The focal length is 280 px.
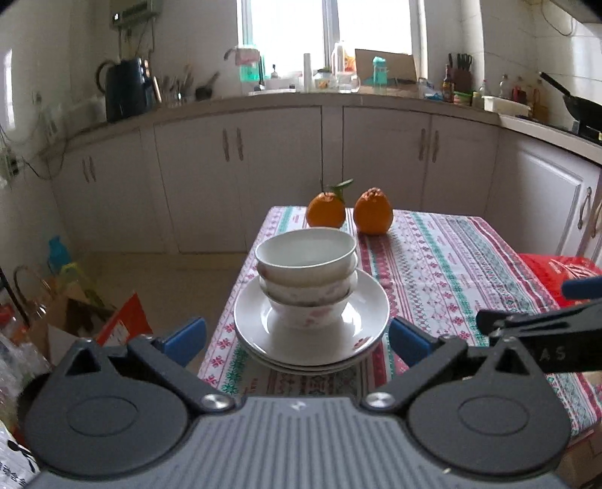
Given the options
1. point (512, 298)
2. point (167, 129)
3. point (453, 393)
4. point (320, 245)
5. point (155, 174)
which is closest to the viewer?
point (453, 393)

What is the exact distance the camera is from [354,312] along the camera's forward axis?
34.2cm

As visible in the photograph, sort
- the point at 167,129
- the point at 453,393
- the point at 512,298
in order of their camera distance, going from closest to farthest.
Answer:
the point at 453,393, the point at 512,298, the point at 167,129

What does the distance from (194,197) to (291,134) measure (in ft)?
1.741

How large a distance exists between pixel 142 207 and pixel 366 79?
52.67 inches

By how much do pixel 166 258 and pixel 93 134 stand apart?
78.5 centimetres

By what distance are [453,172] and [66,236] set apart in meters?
2.191

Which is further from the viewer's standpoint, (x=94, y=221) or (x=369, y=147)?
(x=94, y=221)

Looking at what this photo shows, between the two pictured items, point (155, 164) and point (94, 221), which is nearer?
point (155, 164)

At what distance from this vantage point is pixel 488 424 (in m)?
0.039

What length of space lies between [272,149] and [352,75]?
49.8cm

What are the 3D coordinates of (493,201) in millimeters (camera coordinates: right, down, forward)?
(946, -247, 1097)

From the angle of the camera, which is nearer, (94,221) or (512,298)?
(512,298)

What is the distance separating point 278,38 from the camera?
1.303 m

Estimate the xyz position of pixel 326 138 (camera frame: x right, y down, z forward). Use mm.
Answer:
(117, -465, 1071)

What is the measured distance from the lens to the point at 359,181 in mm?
1160

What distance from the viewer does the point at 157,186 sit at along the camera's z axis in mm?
1196

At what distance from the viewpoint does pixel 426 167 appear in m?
1.099

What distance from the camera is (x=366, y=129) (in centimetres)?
104.0

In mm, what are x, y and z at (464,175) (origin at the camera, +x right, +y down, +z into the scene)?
(766, -356, 1094)

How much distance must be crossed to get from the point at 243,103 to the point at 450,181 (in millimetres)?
959

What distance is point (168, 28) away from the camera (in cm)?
113.5

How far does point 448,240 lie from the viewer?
1.745 feet
